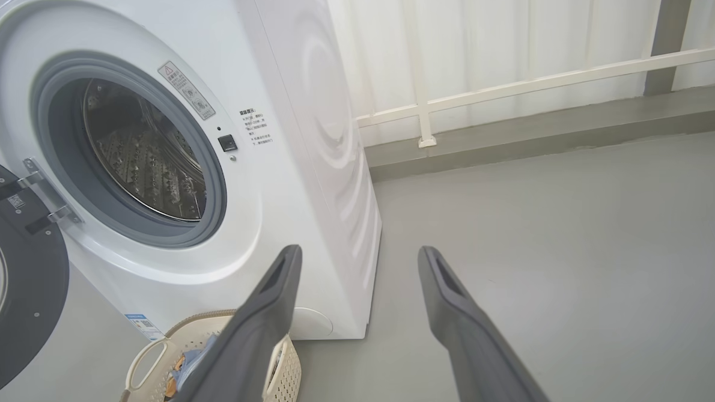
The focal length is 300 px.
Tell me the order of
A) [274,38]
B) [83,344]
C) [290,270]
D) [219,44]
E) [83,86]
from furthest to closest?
[83,344], [83,86], [274,38], [219,44], [290,270]

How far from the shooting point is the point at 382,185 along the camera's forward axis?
4.112ft

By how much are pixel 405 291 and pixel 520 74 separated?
97.7cm

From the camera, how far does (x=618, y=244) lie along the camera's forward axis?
2.228ft

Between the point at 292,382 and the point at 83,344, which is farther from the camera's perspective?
the point at 83,344

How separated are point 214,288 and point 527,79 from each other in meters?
1.284

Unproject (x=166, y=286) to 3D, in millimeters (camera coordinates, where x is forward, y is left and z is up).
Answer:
(596, 405, -181)

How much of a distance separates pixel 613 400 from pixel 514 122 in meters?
1.106

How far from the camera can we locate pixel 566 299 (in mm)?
589

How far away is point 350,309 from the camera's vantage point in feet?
1.809

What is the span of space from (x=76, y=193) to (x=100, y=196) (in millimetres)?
37

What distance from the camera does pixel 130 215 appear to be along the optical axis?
0.580m

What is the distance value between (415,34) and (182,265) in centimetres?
108.6

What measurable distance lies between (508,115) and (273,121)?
122.1 cm

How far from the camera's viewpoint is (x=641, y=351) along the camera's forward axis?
467 millimetres

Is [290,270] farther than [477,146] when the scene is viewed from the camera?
No

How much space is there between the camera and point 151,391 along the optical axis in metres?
0.512

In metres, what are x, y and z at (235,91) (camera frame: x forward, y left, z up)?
(0.373, 0.151, 0.135)

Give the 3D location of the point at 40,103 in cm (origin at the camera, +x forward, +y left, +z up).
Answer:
(43.9, 49.2, 15.4)

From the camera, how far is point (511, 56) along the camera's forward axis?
114.9cm

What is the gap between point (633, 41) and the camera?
1017mm

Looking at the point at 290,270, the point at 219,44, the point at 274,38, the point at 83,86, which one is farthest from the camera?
the point at 83,86
